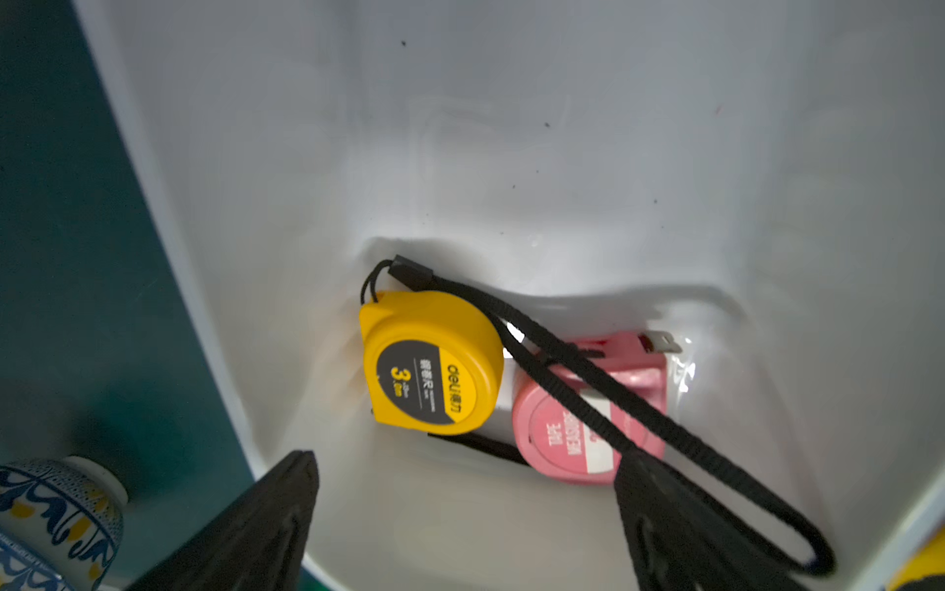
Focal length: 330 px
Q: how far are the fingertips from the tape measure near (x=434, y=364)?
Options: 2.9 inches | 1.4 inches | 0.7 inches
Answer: 1.4 inches
